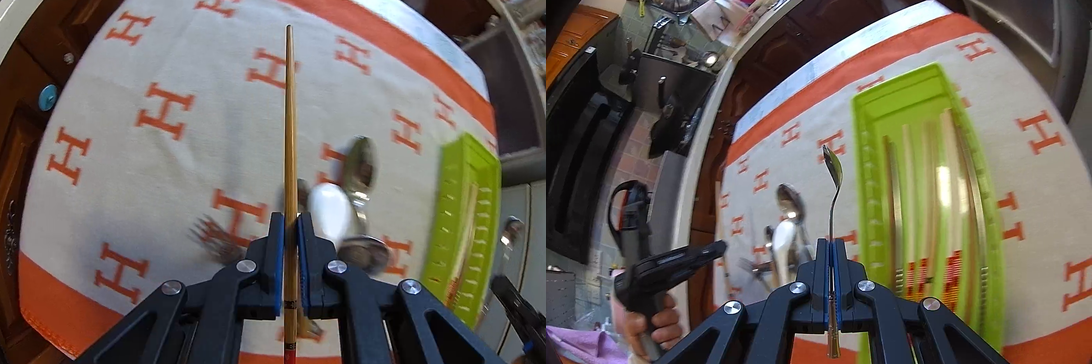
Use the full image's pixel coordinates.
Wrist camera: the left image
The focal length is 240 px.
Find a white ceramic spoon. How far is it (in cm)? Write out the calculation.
Pixel: (332, 213)
Edge pixels: (321, 182), (340, 241)
Size in pixels = sqrt((340 - 321)**2 + (241 - 182)**2) = 62 px
True size ~ 5.5 cm
Depth = focal length * true size / size in pixels = 240 * 5.5 / 62 = 21.3 cm
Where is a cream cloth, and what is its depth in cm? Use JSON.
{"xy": [170, 169], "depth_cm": 18.4}
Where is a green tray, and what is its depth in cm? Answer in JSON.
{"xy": [471, 208], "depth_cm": 28.1}
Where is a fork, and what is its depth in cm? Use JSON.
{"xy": [215, 239], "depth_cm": 18.4}
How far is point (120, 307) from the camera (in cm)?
14.3
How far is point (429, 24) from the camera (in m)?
0.37
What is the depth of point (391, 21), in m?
0.32
